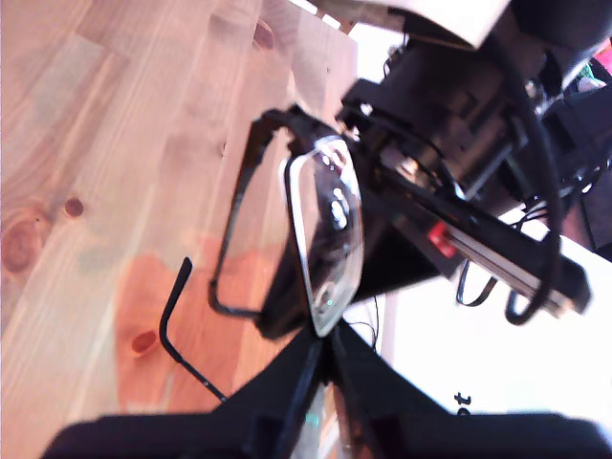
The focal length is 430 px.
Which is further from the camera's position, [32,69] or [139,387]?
[32,69]

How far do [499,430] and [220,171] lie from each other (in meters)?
0.338

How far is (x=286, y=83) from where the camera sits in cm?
45.5

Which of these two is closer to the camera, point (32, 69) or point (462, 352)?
point (32, 69)

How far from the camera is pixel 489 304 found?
1.525 feet

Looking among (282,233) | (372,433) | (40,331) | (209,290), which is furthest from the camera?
(282,233)

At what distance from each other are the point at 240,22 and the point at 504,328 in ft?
1.402

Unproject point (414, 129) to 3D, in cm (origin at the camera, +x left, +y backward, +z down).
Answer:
(-3.8, -16.4, -4.0)

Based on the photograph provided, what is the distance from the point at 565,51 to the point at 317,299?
136 mm

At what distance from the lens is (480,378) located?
1.356 feet

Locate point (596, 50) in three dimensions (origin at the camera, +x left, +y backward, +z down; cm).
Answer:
(-10.9, -16.6, -7.1)

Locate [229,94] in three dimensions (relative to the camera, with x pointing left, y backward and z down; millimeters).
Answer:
(79, -408, -132)

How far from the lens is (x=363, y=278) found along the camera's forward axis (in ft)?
0.633

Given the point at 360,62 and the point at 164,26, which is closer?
the point at 164,26

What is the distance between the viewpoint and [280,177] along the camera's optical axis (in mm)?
398

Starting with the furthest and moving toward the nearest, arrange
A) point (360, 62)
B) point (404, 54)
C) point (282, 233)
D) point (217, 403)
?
point (360, 62)
point (282, 233)
point (217, 403)
point (404, 54)

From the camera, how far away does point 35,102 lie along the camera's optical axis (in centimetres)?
31.2

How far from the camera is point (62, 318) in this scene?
0.266 m

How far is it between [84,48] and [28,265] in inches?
7.43

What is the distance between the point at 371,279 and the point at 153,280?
176mm

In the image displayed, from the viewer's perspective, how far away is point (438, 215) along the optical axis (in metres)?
0.159

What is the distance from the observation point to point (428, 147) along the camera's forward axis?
0.160m

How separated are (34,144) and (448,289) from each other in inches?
14.96
